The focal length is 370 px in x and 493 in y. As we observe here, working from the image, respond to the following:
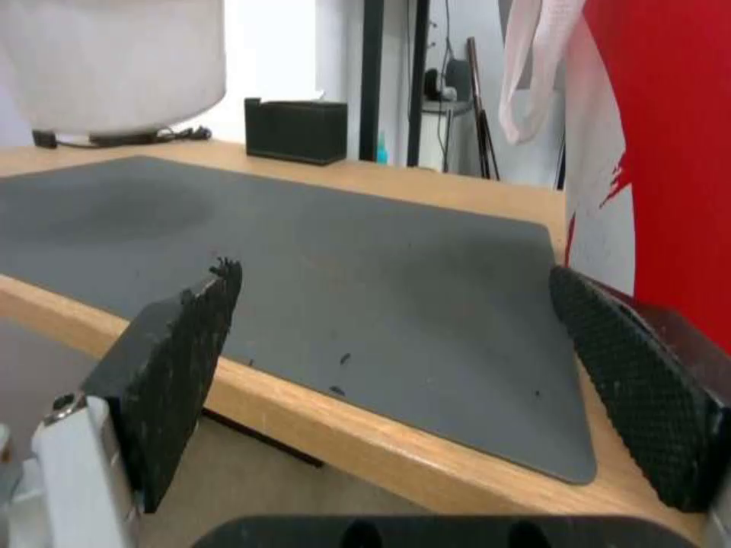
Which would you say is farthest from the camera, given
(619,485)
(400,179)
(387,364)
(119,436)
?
(400,179)

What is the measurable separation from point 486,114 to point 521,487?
10.275ft

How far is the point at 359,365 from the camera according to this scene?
266mm

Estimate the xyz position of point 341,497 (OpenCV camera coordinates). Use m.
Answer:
(-0.078, 0.535, 1.188)

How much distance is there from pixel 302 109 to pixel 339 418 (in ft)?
2.125

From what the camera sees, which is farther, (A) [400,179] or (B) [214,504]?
(B) [214,504]

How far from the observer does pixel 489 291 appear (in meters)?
0.366

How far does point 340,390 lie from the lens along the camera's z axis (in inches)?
9.66

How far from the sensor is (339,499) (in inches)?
46.56

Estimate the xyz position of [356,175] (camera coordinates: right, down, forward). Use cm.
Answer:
(-1.8, -15.0, 74.1)

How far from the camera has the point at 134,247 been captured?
1.380ft

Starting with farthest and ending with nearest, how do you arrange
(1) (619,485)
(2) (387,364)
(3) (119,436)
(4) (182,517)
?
1. (4) (182,517)
2. (2) (387,364)
3. (1) (619,485)
4. (3) (119,436)

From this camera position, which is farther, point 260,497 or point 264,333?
point 260,497

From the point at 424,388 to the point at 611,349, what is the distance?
15.6 centimetres

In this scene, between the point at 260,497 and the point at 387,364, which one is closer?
the point at 387,364

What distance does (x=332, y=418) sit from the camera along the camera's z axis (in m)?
0.225

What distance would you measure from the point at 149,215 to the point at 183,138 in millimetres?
557

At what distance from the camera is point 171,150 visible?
85.3 cm

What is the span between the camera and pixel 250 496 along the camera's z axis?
119.9cm

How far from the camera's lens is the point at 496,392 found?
0.806ft

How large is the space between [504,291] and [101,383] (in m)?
0.344

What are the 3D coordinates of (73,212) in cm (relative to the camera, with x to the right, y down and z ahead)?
(-39.5, -6.4, 49.6)

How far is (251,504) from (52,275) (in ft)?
3.177
